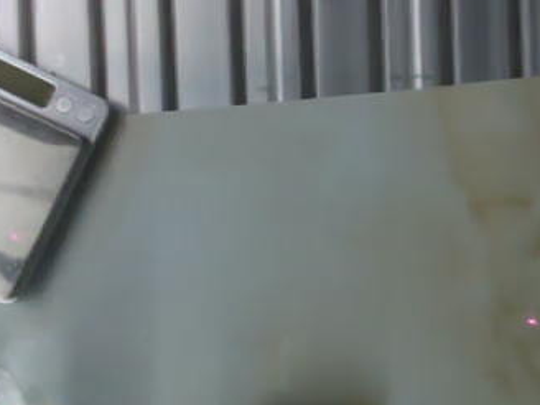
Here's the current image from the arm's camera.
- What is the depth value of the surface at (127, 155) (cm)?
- Somewhere near 43.3 cm.
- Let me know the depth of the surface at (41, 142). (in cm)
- Maybe 42.1 cm.
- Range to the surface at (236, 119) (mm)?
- Depth: 430 mm.
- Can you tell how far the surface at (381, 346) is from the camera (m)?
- About 0.420 m from the camera.
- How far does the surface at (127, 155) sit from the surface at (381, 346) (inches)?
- The distance is about 7.2 in.
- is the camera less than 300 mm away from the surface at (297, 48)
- no
